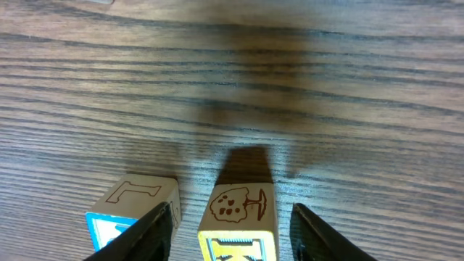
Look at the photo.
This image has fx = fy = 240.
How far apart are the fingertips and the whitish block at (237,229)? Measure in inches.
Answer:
0.3 in
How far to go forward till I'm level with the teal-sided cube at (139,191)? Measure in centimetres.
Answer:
1.5 cm
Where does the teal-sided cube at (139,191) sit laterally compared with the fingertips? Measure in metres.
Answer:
0.042 m left
